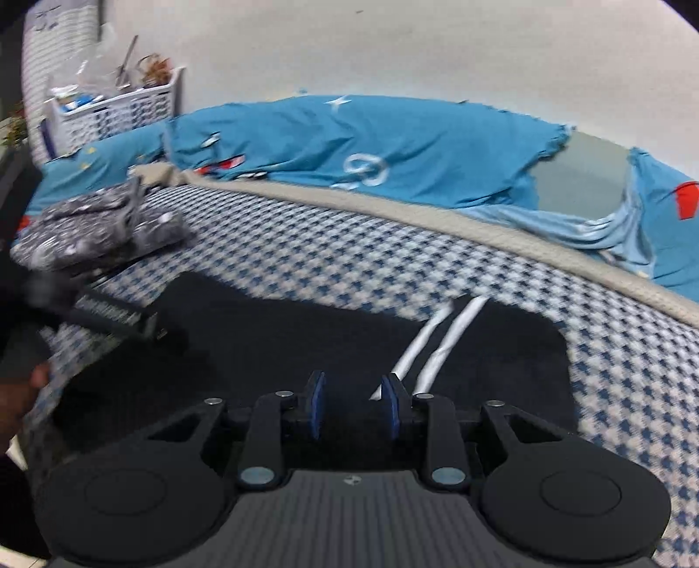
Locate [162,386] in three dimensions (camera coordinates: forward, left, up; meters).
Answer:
(0.212, 0.143, -0.063)

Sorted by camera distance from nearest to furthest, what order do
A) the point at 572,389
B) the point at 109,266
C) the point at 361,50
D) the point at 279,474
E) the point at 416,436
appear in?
the point at 279,474 < the point at 416,436 < the point at 572,389 < the point at 109,266 < the point at 361,50

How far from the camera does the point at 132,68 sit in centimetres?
67.2

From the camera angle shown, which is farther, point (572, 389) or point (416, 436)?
point (572, 389)

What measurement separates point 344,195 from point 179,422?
44.4 centimetres

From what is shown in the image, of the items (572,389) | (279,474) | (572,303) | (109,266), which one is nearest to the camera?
(279,474)

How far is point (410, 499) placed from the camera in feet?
0.164

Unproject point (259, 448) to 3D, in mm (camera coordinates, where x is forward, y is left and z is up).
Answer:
(65, 20, -32)

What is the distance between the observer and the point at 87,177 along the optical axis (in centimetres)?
51.8

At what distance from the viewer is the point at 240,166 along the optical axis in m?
0.596

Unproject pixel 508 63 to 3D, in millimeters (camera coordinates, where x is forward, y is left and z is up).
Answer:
(346, -235, 358)

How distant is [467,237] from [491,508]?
37.7cm

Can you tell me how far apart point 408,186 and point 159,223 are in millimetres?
344

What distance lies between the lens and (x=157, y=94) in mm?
669

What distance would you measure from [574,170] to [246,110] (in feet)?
1.977

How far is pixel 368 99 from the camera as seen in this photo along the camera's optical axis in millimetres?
444

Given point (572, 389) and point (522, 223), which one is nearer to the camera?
point (572, 389)

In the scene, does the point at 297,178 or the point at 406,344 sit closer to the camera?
the point at 406,344

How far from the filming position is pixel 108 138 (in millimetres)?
561

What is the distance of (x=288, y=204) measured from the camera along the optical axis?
0.512 meters

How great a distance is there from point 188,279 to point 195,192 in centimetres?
38.8

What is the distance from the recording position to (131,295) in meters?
0.324

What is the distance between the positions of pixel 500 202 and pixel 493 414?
0.373 meters
